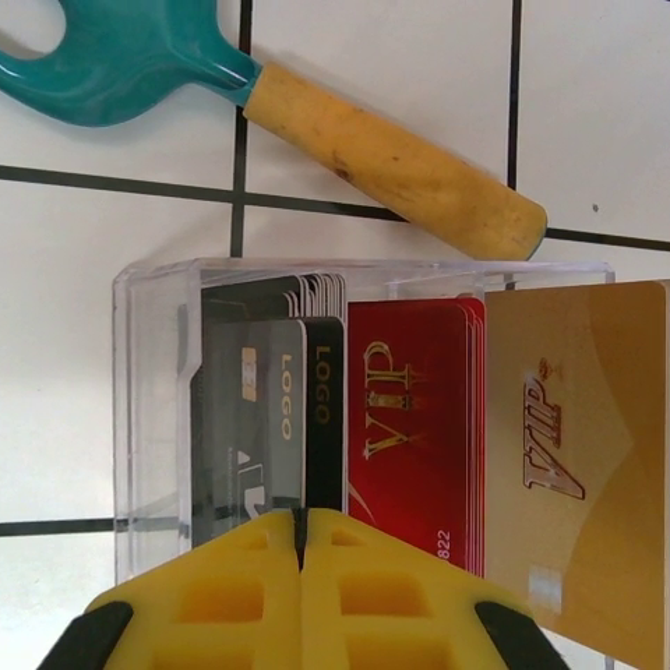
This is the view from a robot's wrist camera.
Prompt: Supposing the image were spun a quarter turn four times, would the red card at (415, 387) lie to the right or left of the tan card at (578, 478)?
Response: left

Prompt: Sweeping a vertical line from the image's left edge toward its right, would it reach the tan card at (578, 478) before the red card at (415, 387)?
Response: no

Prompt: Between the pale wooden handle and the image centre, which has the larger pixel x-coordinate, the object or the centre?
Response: the object

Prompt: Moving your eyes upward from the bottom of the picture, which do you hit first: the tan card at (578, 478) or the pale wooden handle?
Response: the tan card

